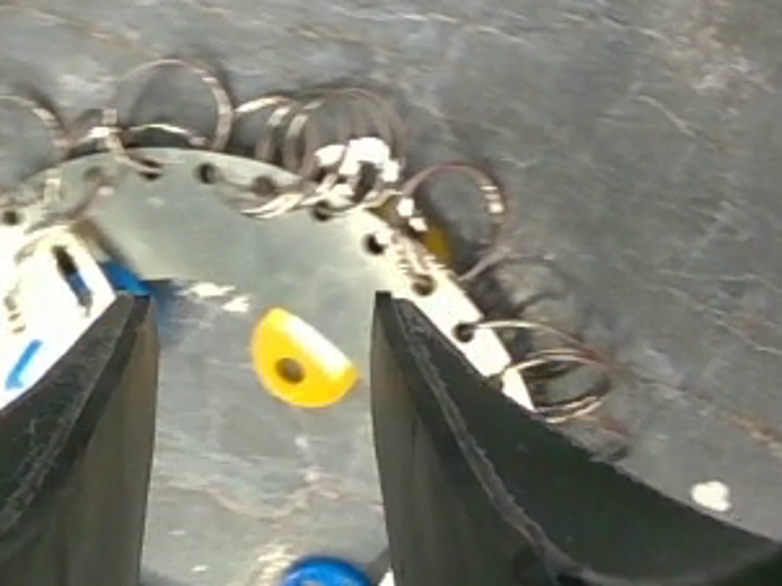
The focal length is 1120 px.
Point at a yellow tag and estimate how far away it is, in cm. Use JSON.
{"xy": [309, 372], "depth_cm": 22.4}
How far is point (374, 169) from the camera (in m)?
0.207
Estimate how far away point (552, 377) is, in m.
0.212
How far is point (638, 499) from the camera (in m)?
0.083
